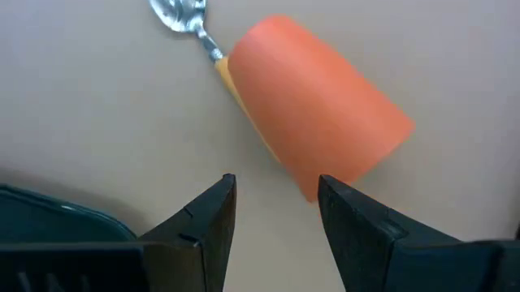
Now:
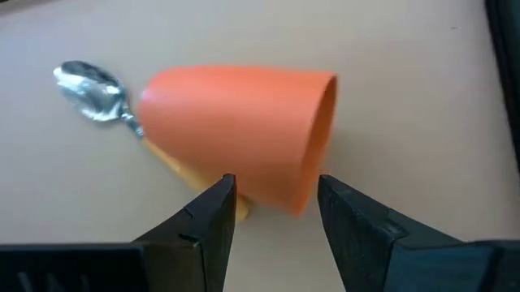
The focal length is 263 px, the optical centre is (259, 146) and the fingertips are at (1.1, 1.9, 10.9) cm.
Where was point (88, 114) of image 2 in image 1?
[167, 21]
